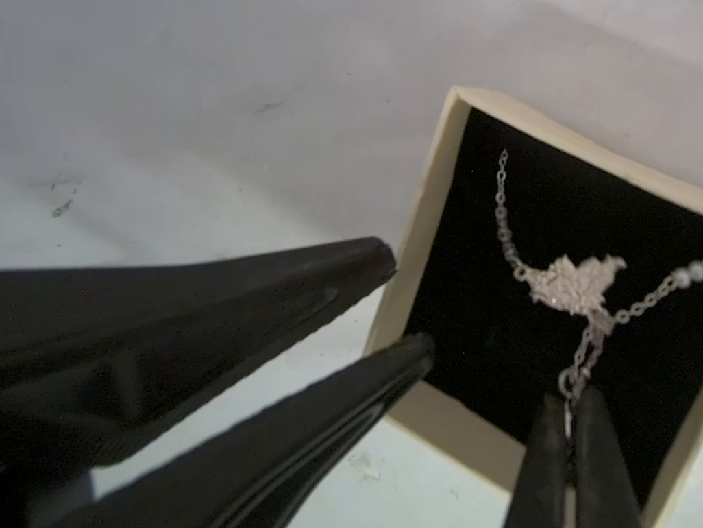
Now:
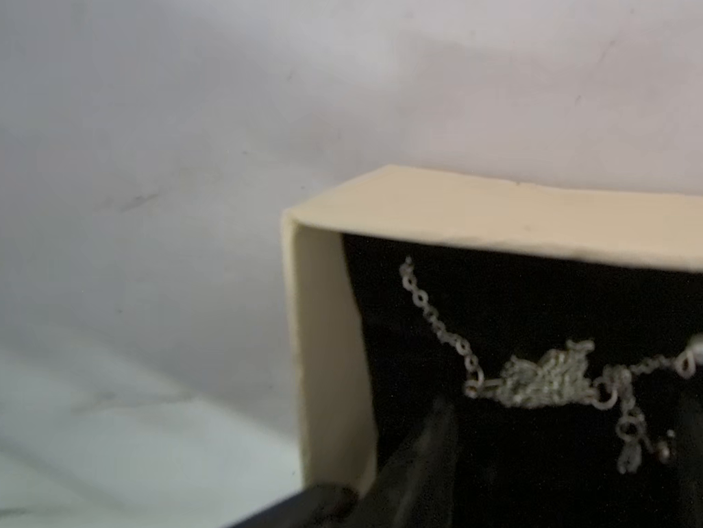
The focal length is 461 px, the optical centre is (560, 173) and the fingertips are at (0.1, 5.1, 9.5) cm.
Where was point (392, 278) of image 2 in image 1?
[488, 162]
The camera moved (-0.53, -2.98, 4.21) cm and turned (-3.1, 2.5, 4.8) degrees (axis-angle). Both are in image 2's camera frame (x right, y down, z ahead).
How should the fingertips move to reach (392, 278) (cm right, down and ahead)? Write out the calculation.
In image 1: (488, 162)
Lens distortion: small
Without the rotation = (488, 162) rotated by (3.1, -2.5, -4.8) degrees = (465, 144)
Parallax in y = 144 - 278 = -134 px
Pixels from centre = 144 - 173 = -29 px
Depth = (focal length * move down - pixels from centre * move ahead) / parallax = (461 * (-2.98) - (-29) * 4.21) / (-134) = (-1373.78 - (-122.09)) / (-134) = -1251.69 / (-134) = 9.3 cm
Right of the camera = (x - centre x) * depth / focal length = (392 - 560) * 9.3 / 461 = -3.4 cm
Down from the camera = (y - centre y) * depth / focal length = (278 - 173) * 9.3 / 461 = 2.1 cm
From the fingertips = (right, down, depth) - fingertips = (-3.4, 2.1, 9.3) - (0.1, 5.1, 9.5) = (-3.5, -3.0, -0.2) cm
Between the fingers? no
